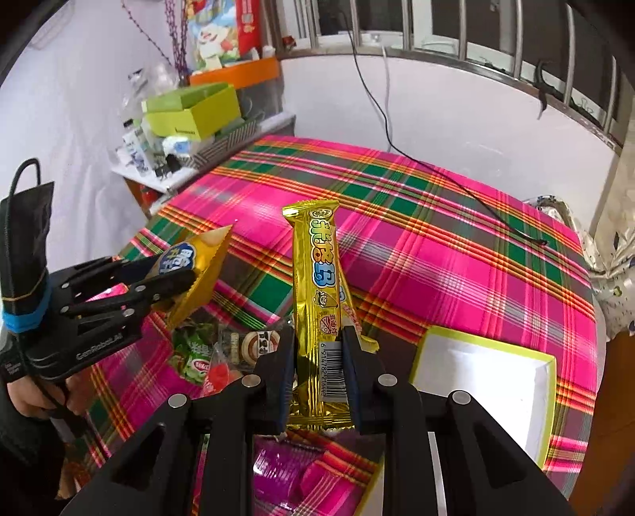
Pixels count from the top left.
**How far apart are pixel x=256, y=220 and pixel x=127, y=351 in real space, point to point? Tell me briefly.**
About 0.254 meters apart.

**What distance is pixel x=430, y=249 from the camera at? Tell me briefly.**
It's 0.276 meters away.

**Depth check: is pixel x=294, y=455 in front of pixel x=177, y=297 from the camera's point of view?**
Yes.

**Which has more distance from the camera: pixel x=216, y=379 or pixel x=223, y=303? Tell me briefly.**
Probably pixel x=223, y=303.

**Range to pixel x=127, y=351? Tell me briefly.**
It's 0.223 meters away.

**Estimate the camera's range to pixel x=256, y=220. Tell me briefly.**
It's about 0.337 meters away.

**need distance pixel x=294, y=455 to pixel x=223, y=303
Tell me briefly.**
Around 0.176 meters, point to point.

